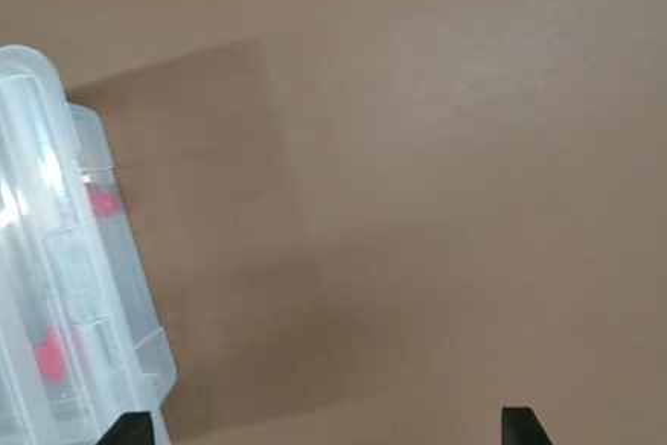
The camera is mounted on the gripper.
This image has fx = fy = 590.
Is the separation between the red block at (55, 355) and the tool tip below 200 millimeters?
no

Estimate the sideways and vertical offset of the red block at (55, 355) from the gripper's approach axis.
252 millimeters left, 107 millimeters down

